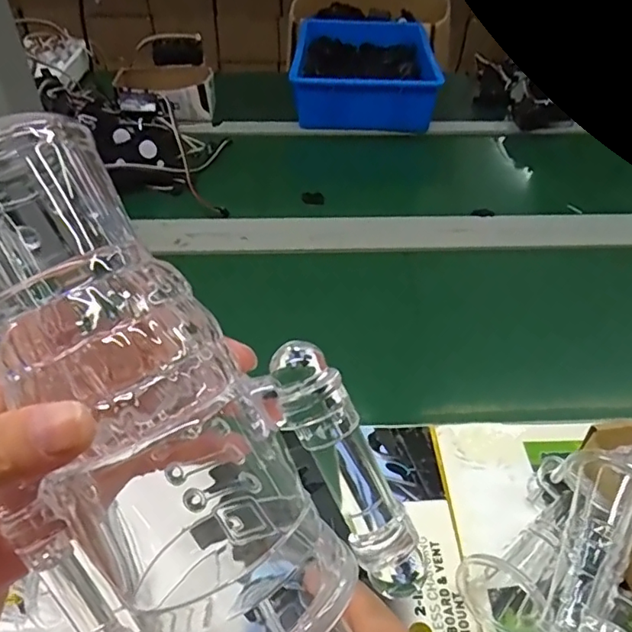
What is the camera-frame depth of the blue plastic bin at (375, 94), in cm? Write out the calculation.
Opposite edges: (288, 74), (444, 75)
Real size across the view: about 31.9 cm
Apparent size = sqrt((444 - 288)^2 + (75 - 74)^2) = 156 px
Focal length: about 550 px
Distance = focal length * real size / apparent size = 550 * 31.9 / 156 = 112.5 cm
